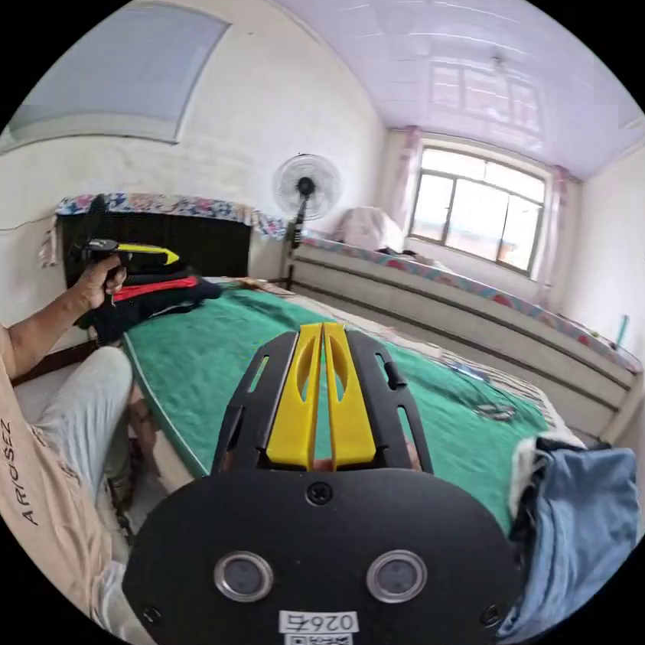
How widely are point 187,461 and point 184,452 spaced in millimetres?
19

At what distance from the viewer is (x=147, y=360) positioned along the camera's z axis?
454 mm

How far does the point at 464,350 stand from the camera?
138.7 cm

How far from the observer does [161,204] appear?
0.93 metres

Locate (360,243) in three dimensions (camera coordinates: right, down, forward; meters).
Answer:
(0.458, -0.954, 2.485)

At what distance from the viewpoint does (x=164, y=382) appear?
40.9cm

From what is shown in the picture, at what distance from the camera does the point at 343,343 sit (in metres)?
0.10

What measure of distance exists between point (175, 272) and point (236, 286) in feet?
1.66

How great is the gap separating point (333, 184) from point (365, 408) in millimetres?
1580

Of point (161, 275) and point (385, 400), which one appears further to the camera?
point (161, 275)

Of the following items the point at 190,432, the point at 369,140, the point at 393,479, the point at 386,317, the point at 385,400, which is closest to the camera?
the point at 393,479

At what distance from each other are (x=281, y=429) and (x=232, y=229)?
1624 millimetres

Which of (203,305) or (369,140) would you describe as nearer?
(203,305)

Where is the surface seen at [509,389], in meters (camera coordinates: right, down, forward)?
(0.722, 0.251, 0.617)

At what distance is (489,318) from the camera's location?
1256 millimetres

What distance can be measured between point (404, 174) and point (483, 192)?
1.36 m

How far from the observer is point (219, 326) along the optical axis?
2.402 ft

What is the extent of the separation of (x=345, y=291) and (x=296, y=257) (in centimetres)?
59.1

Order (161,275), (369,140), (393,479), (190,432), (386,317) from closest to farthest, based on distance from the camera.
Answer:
(393,479)
(190,432)
(161,275)
(386,317)
(369,140)

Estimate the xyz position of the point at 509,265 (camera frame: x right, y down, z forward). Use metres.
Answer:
(3.031, -0.963, 2.644)

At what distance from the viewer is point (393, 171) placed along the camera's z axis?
3.05 meters

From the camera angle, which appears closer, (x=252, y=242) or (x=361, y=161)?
(x=252, y=242)

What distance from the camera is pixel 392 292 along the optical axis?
1.61 meters
